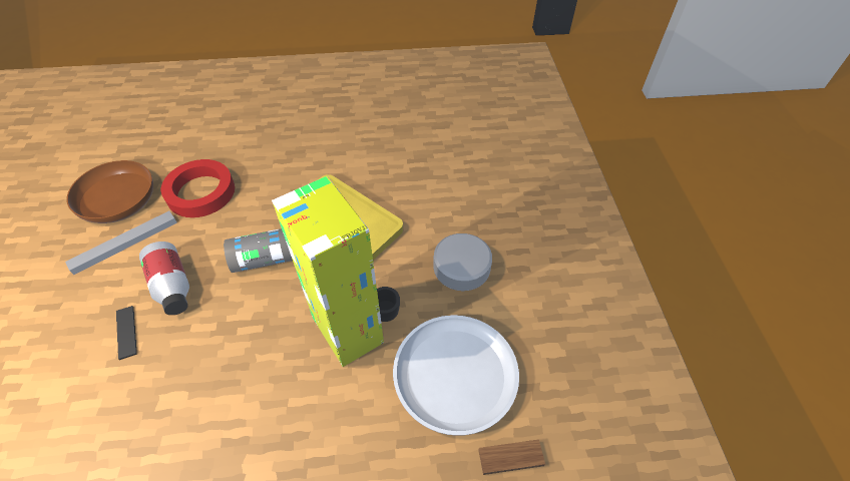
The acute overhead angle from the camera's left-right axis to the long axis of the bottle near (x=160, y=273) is 60 degrees.
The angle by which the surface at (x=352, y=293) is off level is 90 degrees.
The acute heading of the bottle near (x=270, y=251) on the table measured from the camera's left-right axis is 15 degrees.
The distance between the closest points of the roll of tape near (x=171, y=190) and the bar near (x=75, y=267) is 0.2 inches.
